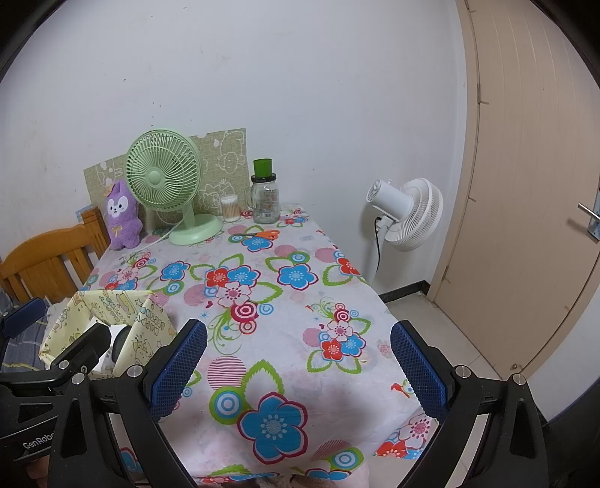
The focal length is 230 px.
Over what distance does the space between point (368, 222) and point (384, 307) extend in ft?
2.140

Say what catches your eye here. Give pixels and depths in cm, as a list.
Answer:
- white floor fan (405, 214): 74.9 cm

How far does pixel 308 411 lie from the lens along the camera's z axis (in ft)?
0.789

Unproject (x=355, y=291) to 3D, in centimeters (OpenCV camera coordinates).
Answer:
(10.8, 6.4, 42.5)

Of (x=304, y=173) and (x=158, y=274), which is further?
(x=304, y=173)

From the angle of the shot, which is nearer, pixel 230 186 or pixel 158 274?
pixel 158 274

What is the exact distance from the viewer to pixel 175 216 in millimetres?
708

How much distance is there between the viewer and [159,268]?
19.84 inches

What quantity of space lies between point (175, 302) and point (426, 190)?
0.804 m

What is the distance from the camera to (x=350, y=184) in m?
0.852

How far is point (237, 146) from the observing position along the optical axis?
2.171 feet

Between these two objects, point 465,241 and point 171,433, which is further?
point 465,241

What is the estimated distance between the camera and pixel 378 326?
0.352 m

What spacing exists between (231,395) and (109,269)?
53.3cm

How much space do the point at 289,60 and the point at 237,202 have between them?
508 millimetres

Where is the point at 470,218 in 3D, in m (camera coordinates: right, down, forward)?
(0.898, -0.204, 0.945)

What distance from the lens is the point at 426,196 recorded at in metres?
0.681

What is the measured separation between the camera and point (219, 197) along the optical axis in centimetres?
73.2
